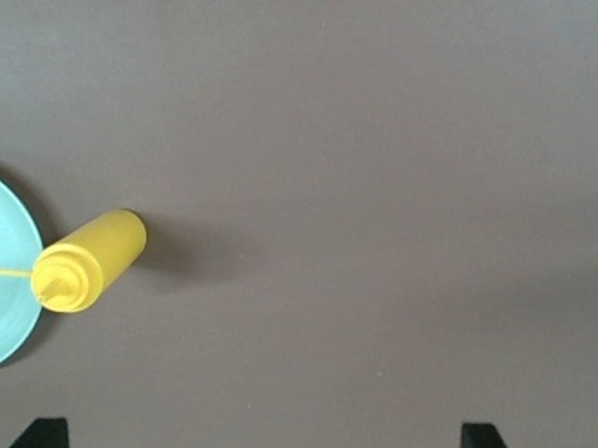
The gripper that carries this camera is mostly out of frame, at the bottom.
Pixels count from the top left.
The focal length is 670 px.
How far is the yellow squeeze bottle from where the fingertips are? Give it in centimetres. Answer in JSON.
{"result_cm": 30.2}

